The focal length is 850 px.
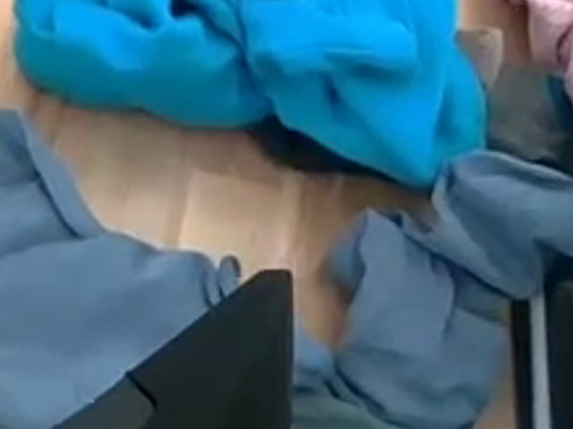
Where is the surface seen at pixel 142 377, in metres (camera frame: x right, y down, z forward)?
(-0.012, 0.014, 0.076)

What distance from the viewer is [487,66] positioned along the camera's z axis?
1.320 ft

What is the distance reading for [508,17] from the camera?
1.627ft

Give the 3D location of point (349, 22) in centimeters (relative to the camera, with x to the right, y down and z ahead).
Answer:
(2.7, -8.1, 35.2)

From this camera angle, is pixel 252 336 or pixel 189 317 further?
pixel 189 317

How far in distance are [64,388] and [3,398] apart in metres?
0.022

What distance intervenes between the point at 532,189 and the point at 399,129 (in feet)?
0.206

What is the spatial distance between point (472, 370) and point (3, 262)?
0.642ft

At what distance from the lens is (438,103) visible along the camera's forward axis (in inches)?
14.41

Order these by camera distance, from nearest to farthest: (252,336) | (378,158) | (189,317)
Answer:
(252,336), (189,317), (378,158)

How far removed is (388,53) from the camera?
350 millimetres

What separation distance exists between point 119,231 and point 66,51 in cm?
8.1

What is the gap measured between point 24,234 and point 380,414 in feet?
0.525

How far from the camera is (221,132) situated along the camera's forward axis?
414 millimetres

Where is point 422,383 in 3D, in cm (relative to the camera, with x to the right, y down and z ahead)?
(5.7, 6.9, 35.2)

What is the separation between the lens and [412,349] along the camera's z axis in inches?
13.94

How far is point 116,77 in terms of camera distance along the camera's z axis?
13.88 inches

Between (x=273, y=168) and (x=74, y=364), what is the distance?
5.50 inches

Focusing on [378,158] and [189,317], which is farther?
[378,158]

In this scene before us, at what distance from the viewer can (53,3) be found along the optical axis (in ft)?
1.167

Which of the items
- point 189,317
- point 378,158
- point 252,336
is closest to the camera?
point 252,336

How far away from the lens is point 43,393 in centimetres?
31.8

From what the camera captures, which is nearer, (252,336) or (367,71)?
(252,336)
